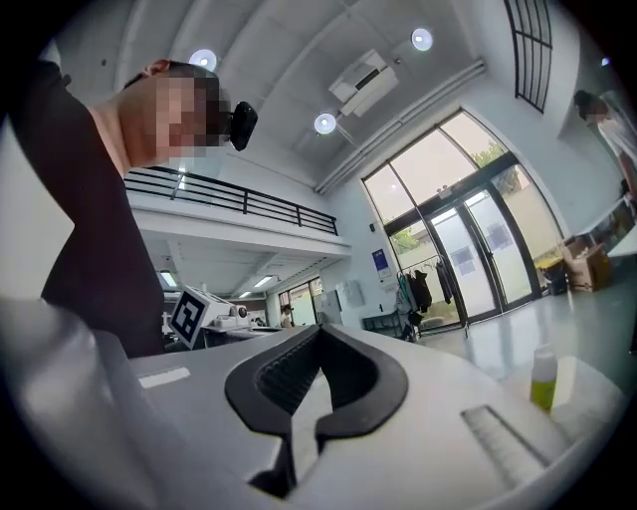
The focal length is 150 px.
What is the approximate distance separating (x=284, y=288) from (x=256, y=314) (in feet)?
5.279

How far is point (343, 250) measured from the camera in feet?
12.118

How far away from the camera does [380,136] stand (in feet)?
10.074

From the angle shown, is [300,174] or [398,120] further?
[300,174]

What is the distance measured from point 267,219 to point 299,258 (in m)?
1.708

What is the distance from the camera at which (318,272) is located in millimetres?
4577

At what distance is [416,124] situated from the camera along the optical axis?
2.608 meters

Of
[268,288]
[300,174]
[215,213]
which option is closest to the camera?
[215,213]

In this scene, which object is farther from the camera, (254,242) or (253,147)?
(253,147)

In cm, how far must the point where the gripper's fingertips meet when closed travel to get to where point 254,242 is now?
237.6

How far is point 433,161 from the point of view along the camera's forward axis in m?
2.677

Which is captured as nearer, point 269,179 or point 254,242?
point 254,242

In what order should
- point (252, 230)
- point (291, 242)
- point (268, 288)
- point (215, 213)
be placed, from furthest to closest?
point (268, 288) → point (291, 242) → point (252, 230) → point (215, 213)

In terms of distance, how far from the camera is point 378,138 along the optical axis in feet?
10.228

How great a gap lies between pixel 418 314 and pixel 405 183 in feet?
9.558

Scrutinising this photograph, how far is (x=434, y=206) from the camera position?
8.703ft

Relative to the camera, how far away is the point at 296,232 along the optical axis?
2806 mm

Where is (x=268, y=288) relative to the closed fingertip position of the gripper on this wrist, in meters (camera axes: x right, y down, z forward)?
(-2.193, 1.520, 5.821)

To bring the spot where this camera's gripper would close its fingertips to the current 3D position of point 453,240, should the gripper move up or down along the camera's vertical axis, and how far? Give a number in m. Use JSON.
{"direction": "up", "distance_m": 0.245}

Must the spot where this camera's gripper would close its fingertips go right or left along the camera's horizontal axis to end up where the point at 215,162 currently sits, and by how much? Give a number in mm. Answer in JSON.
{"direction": "left", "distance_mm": 2234}

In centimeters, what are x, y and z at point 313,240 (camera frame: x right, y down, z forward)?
(-17.5, -20.5, 311.3)

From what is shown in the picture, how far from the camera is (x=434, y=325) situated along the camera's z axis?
240.9cm

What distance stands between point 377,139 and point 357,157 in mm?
689

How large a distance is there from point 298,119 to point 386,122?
2331 mm

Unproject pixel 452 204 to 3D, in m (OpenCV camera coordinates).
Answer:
(2.637, -0.920, 2.395)

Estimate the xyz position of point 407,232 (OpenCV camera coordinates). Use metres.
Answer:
(1.919, -0.396, 3.076)

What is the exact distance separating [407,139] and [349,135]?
1477 millimetres
